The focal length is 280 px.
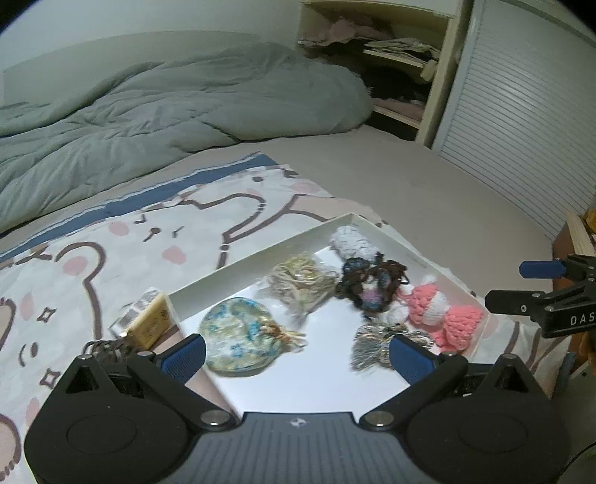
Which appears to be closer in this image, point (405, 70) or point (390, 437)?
point (390, 437)

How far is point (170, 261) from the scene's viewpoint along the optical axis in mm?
376

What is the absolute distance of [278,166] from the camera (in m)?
0.600

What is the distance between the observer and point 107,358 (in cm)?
20.5

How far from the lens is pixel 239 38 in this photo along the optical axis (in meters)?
0.928

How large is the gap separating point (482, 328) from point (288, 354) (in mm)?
247

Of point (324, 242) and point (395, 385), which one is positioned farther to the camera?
point (324, 242)

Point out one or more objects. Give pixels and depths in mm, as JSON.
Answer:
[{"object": "yellow box", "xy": [151, 322], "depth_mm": 269}]

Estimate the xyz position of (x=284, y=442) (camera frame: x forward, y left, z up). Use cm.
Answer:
(5.3, 0.3, -3.7)

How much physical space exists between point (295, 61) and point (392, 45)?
17.31 inches

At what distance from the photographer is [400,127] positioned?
102.8cm

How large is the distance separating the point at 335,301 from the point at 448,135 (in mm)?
972

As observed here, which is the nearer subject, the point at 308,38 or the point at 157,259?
the point at 157,259

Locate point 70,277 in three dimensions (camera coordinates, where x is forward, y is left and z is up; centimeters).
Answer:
(31.1, 33.6, -0.6)

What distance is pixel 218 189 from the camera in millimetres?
513

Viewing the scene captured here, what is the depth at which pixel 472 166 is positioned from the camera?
0.884 m

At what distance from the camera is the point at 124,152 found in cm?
52.7
